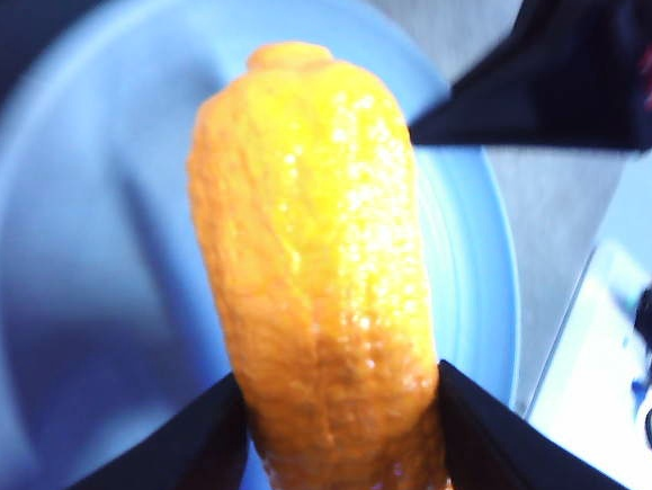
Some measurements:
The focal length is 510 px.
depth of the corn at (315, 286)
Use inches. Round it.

4 in from the camera.

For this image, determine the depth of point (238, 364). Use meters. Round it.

It's about 0.10 m away.

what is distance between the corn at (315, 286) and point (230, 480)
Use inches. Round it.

Around 2 in.

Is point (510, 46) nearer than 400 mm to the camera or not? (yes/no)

Yes

